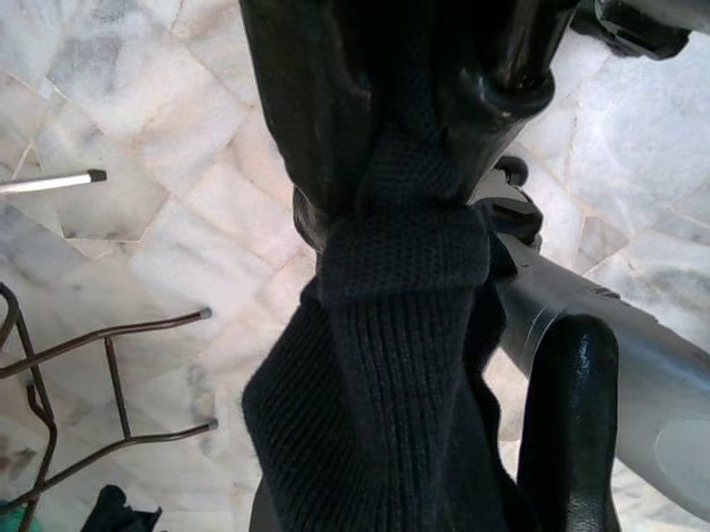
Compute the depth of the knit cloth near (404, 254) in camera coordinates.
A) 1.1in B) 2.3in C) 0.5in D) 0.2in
B)
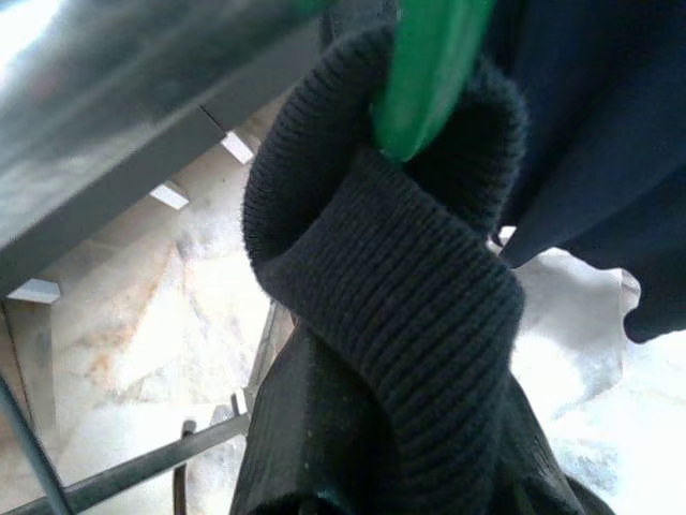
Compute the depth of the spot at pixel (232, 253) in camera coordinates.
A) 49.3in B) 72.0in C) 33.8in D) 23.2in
C)
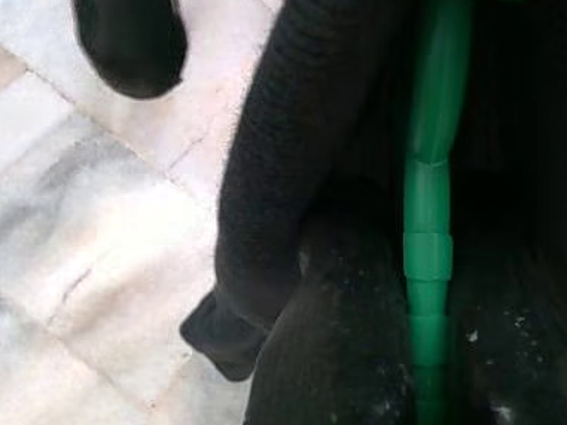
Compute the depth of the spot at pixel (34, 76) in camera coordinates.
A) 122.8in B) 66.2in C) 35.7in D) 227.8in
C)
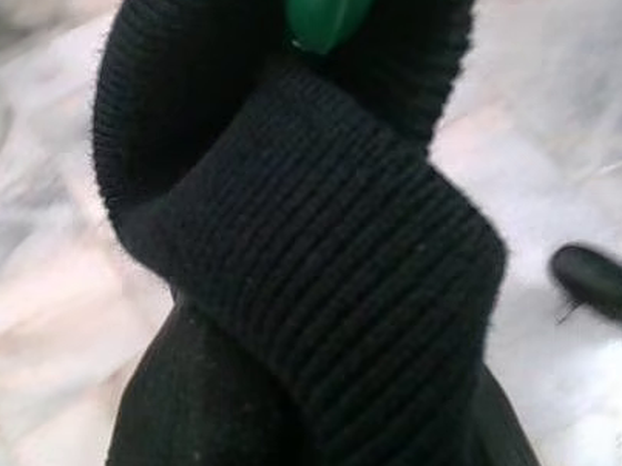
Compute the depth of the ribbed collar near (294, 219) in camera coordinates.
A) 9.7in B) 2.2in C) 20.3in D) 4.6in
B)
